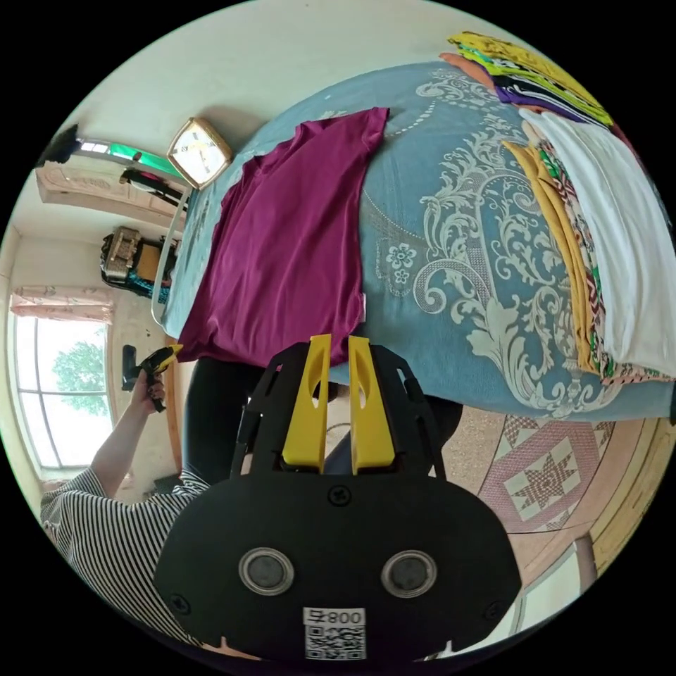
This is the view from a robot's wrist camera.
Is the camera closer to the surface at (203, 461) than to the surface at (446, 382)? Nope.
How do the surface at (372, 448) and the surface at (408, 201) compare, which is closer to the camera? surface at (372, 448)
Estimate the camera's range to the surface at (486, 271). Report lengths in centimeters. 18.9
